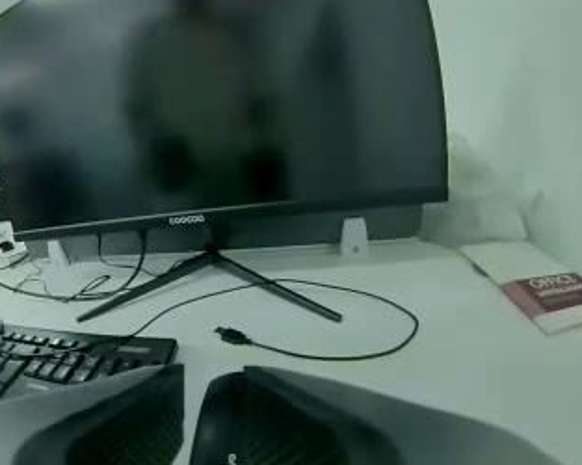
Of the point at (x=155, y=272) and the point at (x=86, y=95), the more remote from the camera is the point at (x=155, y=272).
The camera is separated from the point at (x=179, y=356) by 251 millimetres.
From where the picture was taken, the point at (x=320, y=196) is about 316 millimetres away.
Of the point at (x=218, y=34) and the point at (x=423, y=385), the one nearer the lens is the point at (x=423, y=385).
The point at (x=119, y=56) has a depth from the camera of 245 millimetres.
